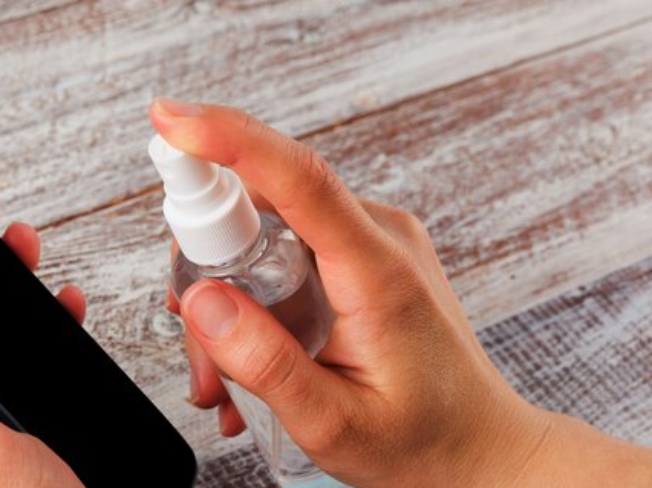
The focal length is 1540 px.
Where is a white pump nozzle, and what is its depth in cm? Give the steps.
Pixel: (204, 207)
Endpoints: (155, 136), (239, 256)
Size in the image = √((239 − 155)² + (256 − 136)²) = 146 px
Physical size ≈ 4.0 cm
Depth = focal length × physical size ÷ size in the image = 1540 × 4.0 ÷ 146 = 42.2 cm
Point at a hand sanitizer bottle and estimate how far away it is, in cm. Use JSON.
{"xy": [268, 282], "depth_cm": 46.0}
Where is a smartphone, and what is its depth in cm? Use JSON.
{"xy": [3, 332], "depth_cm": 47.9}
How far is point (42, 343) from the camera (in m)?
0.492
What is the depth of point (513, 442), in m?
0.489
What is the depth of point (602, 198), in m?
0.614
